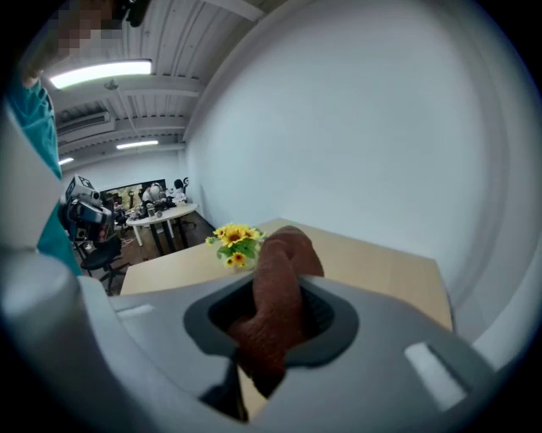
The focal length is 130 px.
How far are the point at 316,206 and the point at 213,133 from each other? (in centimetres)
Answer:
184.3 centimetres
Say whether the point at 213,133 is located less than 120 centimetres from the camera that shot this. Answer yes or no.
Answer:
no
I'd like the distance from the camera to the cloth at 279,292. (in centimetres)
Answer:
7.1 centimetres
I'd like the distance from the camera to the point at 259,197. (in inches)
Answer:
45.3 inches
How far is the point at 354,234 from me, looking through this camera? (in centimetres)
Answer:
58.7 centimetres
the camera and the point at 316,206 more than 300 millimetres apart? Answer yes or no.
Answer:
yes
